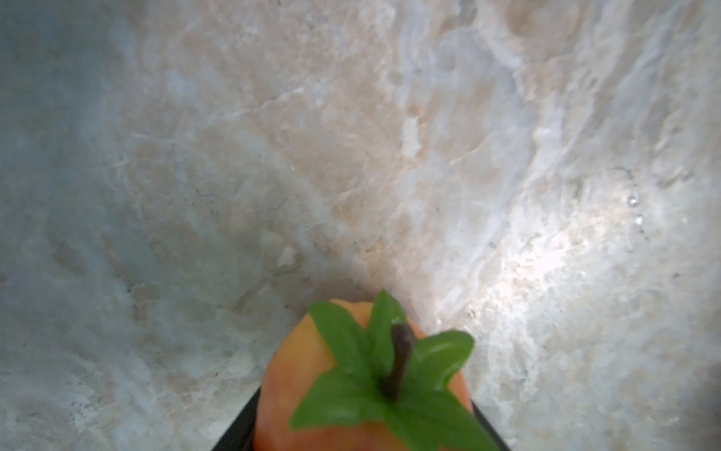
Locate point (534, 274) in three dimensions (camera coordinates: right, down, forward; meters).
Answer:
(0.063, 0.017, 0.100)

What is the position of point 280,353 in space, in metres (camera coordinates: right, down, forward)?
(-0.021, 0.032, 0.072)

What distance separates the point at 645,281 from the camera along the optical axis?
0.324 feet

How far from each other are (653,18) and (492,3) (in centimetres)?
4.2

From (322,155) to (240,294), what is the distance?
62 millimetres

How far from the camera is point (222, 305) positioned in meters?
0.11

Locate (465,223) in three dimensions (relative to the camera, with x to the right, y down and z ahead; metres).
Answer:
(0.036, -0.001, 0.095)

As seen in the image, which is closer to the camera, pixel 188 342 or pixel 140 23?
pixel 140 23

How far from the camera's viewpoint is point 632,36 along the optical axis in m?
0.08

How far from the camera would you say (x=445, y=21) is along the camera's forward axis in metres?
0.08

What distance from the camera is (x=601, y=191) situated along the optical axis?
9.0 centimetres

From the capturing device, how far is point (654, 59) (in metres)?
0.08

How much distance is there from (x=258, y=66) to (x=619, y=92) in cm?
10.6

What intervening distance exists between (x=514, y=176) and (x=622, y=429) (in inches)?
4.88

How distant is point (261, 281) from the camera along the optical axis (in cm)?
10.6

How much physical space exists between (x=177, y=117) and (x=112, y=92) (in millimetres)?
21

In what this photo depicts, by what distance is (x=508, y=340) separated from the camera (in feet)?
0.36

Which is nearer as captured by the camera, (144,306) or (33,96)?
(33,96)

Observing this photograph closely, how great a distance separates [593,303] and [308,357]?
0.348 ft

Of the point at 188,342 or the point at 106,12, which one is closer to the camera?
the point at 106,12

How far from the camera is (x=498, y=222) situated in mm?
94
